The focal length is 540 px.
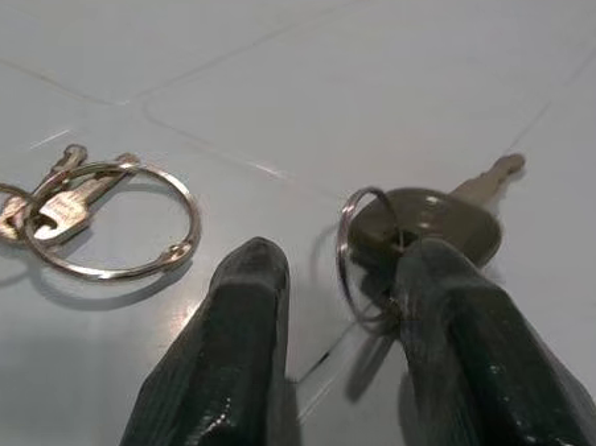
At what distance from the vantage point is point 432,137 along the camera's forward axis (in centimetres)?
18.3

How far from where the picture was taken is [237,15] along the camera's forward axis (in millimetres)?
242

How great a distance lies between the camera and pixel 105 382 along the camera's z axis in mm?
106

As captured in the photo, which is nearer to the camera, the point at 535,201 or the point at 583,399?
the point at 583,399

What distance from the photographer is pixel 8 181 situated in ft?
0.47

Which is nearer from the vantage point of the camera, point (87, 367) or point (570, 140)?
point (87, 367)

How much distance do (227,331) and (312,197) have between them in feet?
0.28

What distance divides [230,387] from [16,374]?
2.54 inches

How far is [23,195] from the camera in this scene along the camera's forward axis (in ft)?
0.44

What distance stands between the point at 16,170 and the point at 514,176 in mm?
151

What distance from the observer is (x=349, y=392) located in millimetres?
108

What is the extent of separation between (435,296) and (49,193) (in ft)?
0.34

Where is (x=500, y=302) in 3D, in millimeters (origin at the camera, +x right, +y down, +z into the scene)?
(28, 11, 73)

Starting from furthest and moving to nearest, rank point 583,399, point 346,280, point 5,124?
1. point 5,124
2. point 346,280
3. point 583,399

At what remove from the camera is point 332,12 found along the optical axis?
25.5 centimetres

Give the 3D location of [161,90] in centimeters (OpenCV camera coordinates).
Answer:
(-4.8, -4.7, 18.8)

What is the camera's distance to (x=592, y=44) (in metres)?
0.27

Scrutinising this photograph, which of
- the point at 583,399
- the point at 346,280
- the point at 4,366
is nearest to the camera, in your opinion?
the point at 583,399

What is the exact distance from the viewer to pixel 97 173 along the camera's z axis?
5.75 inches

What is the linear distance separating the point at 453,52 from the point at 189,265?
17.0cm

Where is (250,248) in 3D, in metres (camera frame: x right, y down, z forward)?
(-0.009, 0.005, 0.102)

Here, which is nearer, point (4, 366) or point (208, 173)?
point (4, 366)

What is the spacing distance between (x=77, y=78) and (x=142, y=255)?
0.09 metres
